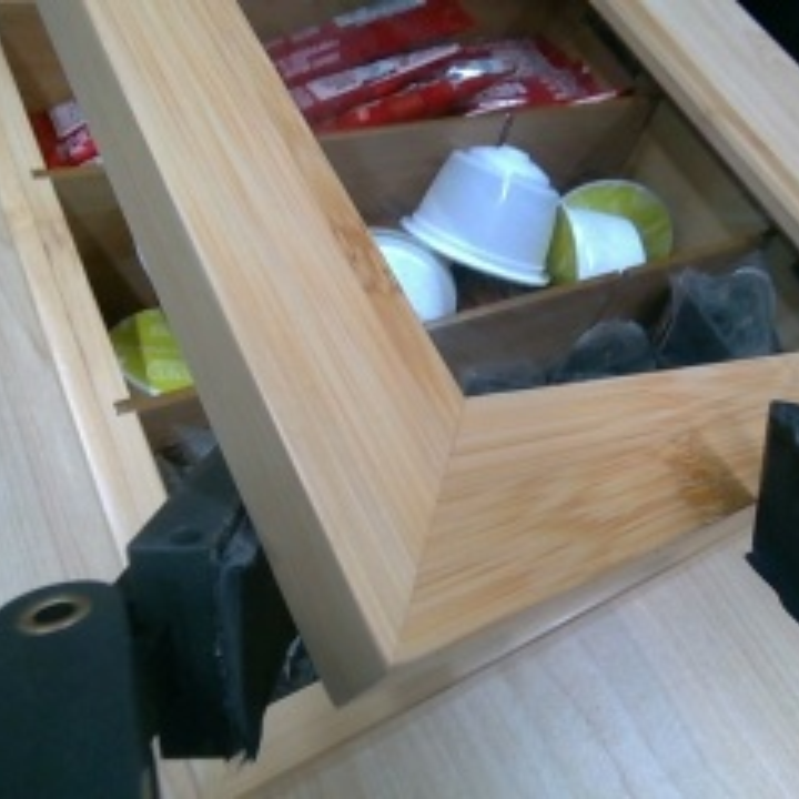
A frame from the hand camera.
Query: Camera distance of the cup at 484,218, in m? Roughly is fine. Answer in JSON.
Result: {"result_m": 0.22}
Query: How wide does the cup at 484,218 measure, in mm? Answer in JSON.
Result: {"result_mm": 41}
